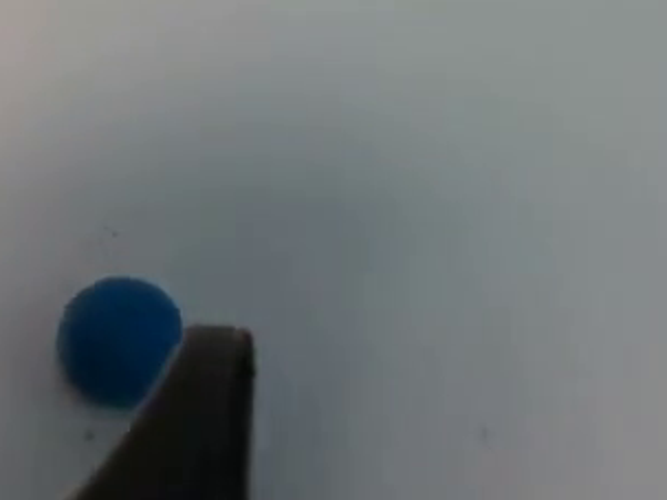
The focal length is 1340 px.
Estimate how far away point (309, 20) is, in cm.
58.5
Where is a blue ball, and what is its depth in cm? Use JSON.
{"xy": [122, 329], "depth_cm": 46.5}
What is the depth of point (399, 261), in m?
0.514
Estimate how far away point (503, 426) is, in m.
0.474
